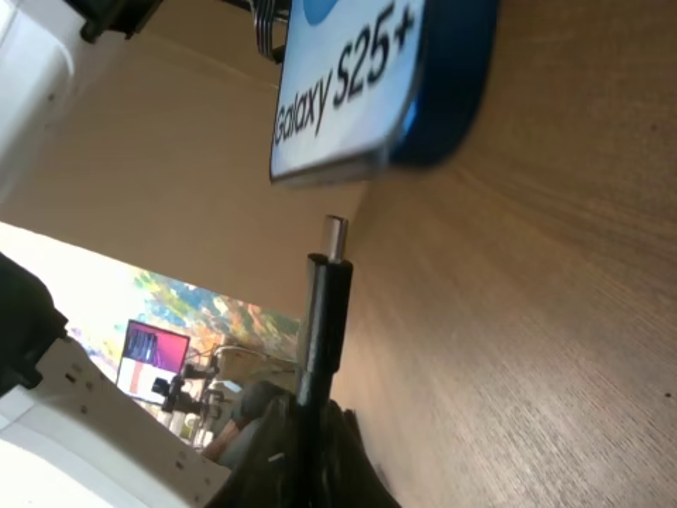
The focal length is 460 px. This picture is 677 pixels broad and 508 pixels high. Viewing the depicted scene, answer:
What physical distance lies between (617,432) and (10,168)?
1.146 ft

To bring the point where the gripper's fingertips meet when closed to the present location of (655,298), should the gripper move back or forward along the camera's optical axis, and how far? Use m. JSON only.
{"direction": "forward", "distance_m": 0.158}

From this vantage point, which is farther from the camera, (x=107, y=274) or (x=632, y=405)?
(x=107, y=274)

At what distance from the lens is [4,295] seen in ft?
0.908

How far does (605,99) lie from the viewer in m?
0.333

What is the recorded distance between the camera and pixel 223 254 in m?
0.825

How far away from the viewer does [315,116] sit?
0.253 ft

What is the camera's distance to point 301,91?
0.293ft

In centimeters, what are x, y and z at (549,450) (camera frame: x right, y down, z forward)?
(12.8, 12.0, 28.5)

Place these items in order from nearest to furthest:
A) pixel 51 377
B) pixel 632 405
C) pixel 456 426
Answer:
pixel 632 405 < pixel 51 377 < pixel 456 426

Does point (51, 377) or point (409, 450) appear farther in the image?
point (409, 450)

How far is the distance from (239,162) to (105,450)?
0.576 m

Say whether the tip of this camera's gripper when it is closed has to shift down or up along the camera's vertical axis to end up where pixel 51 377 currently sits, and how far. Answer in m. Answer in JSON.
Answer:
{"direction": "down", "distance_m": 0.045}

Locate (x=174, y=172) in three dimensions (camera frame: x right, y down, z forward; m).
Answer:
(-0.286, -0.141, 0.777)

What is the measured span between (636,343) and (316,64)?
0.252m

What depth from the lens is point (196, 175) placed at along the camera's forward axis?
785mm

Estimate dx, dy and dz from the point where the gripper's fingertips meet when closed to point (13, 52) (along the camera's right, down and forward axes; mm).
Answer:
(-144, -127, 105)

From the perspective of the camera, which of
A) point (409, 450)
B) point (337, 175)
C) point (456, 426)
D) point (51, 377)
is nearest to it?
point (337, 175)

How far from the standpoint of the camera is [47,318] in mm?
298

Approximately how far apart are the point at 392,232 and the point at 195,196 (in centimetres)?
36.8

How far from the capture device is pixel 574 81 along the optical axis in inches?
14.65

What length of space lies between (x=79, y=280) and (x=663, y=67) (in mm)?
2193

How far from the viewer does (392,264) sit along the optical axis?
23.78 inches

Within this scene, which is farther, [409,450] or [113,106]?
[113,106]

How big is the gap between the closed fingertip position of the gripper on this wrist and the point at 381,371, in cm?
46.0

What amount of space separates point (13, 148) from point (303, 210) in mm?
624

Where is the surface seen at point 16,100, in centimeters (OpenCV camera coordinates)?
(-15.4, -7.3, 20.8)
